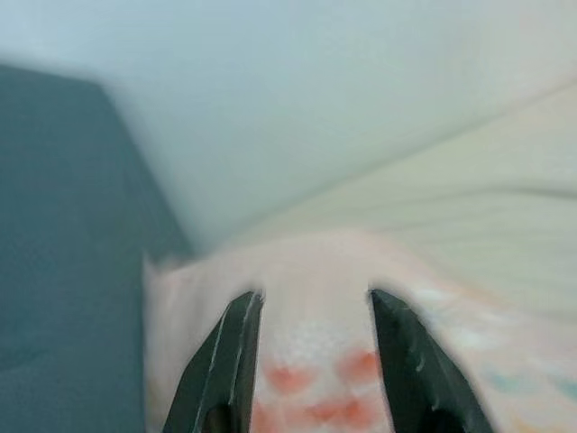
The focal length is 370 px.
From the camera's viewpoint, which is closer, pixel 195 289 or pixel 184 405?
pixel 184 405

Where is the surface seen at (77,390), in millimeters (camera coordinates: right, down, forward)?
(-161, 131, 276)

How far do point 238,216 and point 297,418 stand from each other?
674 millimetres

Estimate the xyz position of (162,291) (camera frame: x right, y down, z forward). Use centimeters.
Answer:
(-15.8, 9.3, 45.2)

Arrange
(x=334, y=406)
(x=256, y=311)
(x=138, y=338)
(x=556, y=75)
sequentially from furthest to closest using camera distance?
(x=556, y=75)
(x=138, y=338)
(x=334, y=406)
(x=256, y=311)

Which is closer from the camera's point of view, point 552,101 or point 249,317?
point 249,317

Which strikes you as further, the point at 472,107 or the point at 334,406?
the point at 472,107

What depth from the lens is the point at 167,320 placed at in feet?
1.351

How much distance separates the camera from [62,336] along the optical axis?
286 mm

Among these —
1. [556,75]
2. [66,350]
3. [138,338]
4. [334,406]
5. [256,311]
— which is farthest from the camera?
[556,75]

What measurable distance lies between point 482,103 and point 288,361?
83.3 cm

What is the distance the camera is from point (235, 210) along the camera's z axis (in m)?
0.880

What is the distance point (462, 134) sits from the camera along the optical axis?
2.894 ft

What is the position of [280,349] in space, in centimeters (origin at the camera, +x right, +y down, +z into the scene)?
(-0.8, 10.1, 28.0)

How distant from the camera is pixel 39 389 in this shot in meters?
0.249

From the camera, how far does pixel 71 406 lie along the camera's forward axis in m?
0.266

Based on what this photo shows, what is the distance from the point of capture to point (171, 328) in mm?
400

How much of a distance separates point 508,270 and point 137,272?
46.8 cm

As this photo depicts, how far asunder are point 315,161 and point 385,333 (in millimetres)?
766

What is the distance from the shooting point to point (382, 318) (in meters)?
0.100

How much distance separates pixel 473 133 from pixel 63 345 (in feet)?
2.953

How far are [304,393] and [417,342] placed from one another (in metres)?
0.188

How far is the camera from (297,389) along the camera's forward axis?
0.823 feet
